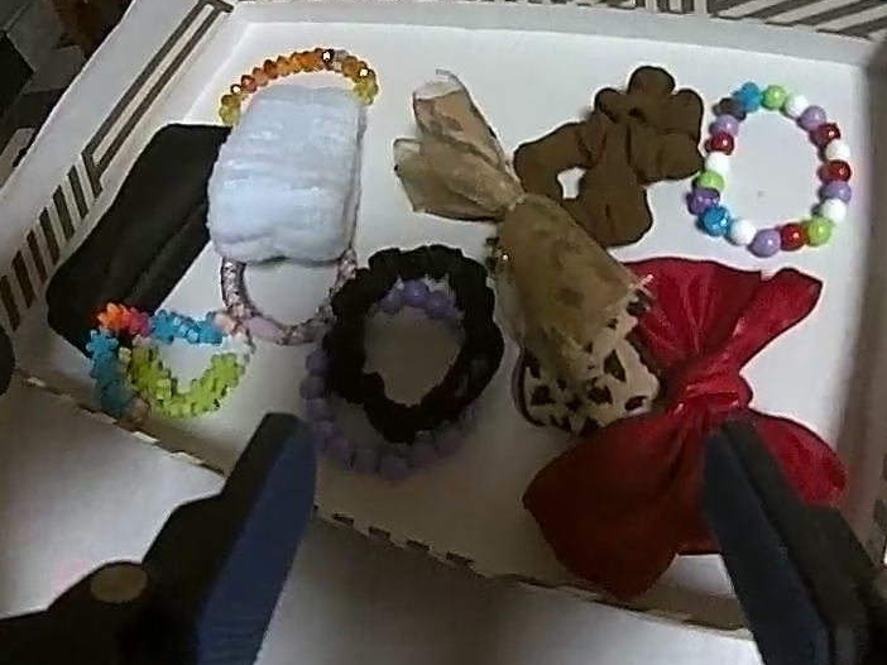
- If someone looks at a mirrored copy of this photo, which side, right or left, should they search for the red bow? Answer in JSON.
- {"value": "left"}
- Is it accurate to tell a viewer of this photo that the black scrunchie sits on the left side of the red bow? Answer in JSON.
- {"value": "yes"}
